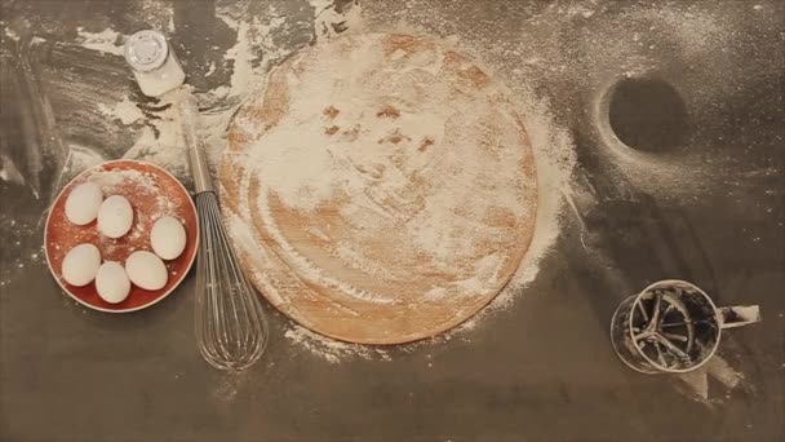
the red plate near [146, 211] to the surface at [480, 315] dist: 0.4 metres.
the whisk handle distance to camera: 1.3 metres.
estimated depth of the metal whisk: 1.3 metres.
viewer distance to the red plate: 1.3 metres.
